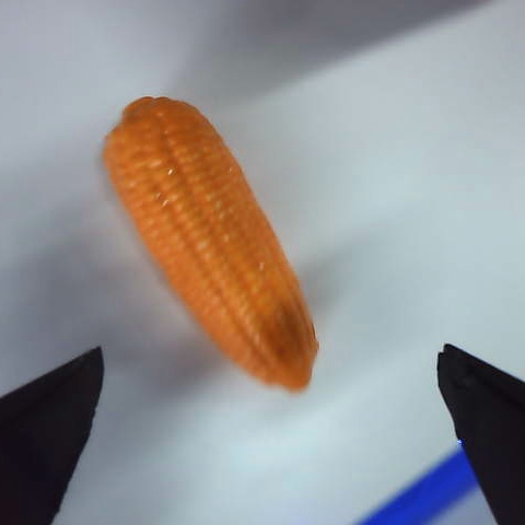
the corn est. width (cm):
4.8
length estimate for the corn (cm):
13.5
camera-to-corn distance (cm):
18.7
